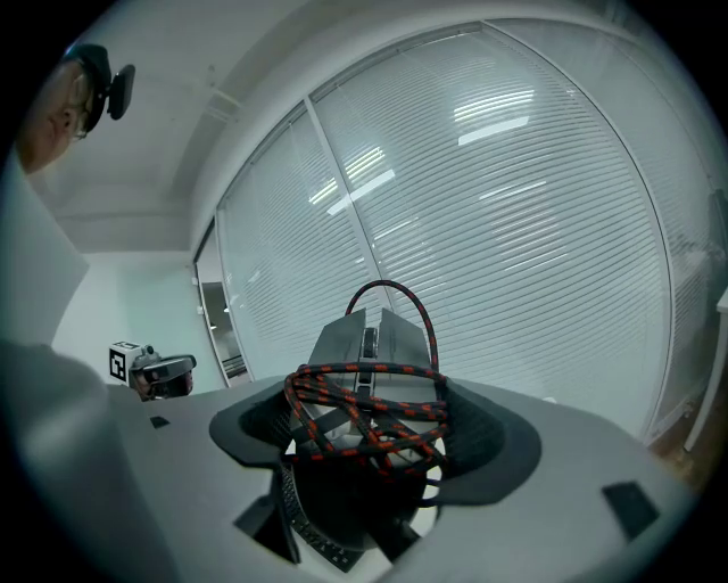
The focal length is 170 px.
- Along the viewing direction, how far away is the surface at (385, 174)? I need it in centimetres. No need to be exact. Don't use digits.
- Fifty-two centimetres
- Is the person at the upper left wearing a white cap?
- No, the headwear is dark.
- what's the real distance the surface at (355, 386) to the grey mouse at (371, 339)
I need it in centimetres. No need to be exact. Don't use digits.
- Three centimetres
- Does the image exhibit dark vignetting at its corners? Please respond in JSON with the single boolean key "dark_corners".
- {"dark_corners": true}
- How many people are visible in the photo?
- One person is visible in the photo.
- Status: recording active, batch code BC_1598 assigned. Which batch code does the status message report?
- The reported batch code is BC_1598.
